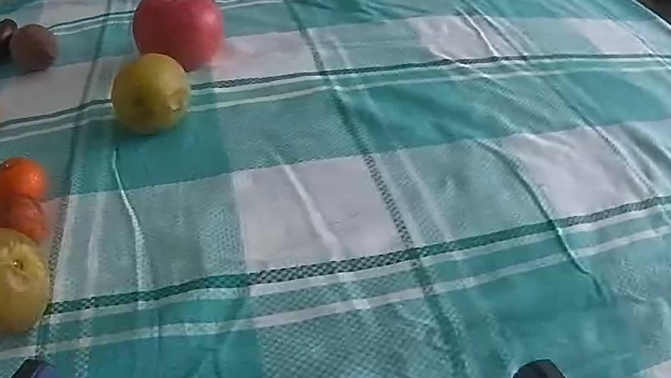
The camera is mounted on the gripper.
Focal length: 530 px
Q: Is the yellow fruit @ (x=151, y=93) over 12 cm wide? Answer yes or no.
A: No
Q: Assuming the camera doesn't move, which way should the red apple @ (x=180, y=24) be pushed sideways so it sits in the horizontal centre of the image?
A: Right
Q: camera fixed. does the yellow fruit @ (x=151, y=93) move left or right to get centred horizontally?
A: Right
